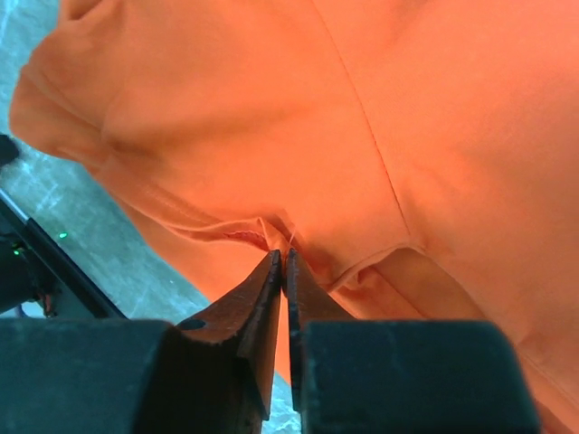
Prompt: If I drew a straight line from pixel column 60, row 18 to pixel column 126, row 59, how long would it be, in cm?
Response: 4.6 centimeters.

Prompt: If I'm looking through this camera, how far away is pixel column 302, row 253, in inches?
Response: 6.4 inches.

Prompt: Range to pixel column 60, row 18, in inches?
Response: 7.6 inches.

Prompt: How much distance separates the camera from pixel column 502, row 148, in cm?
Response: 12.5 centimeters.

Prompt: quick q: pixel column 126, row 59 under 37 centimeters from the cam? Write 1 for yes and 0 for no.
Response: 1

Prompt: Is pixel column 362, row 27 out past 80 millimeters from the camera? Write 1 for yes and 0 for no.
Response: 1

